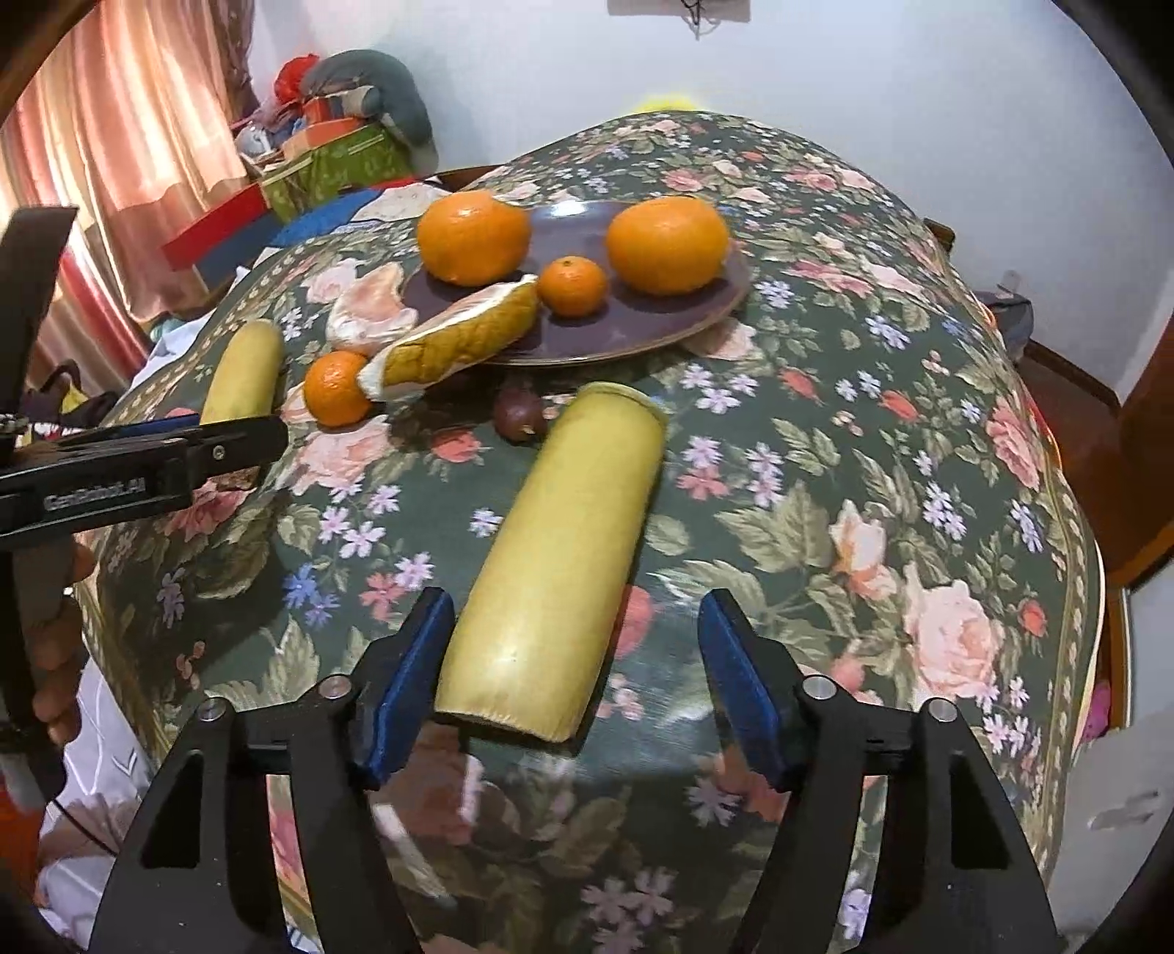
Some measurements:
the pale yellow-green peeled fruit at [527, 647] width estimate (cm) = 3.6
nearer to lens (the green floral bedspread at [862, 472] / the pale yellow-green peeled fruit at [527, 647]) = pale yellow-green peeled fruit
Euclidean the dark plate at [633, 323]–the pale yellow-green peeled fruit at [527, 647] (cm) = 16.4
